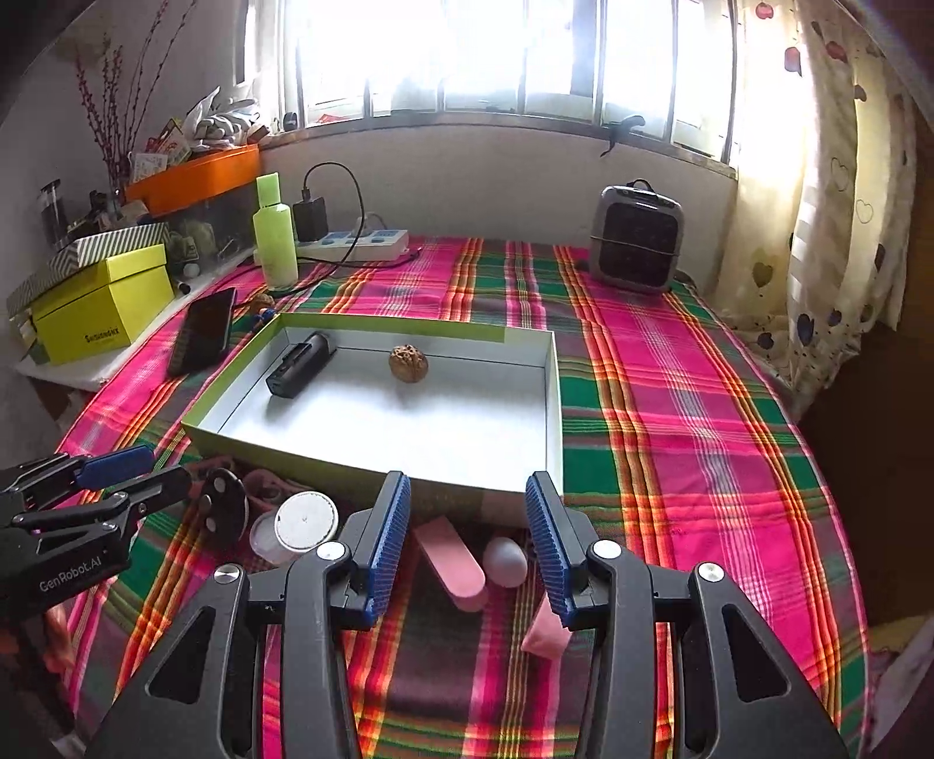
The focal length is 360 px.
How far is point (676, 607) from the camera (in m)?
0.058
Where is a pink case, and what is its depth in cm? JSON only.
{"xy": [449, 555], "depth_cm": 15.1}
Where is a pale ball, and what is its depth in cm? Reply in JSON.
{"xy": [506, 560], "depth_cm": 14.9}
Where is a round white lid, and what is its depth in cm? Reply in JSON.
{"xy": [305, 519], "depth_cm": 15.2}
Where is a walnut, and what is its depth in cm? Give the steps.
Pixel: (408, 362)
Endpoints: (406, 345), (411, 383)
Span in pixels = √((411 − 406)² + (383 − 345)²) = 38 px
True span ≈ 2.9 cm
Depth = focal length × true span ÷ span in pixels = 360 × 2.9 ÷ 38 = 27.5 cm
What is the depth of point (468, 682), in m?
0.121
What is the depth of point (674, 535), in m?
0.173
